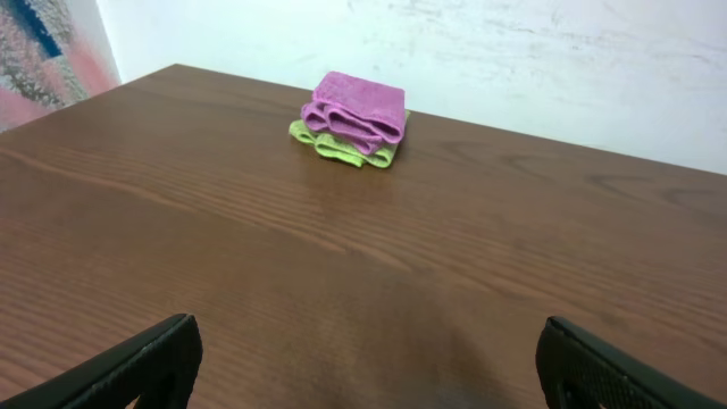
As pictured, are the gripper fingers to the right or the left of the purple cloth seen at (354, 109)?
right
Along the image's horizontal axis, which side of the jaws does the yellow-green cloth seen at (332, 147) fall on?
left
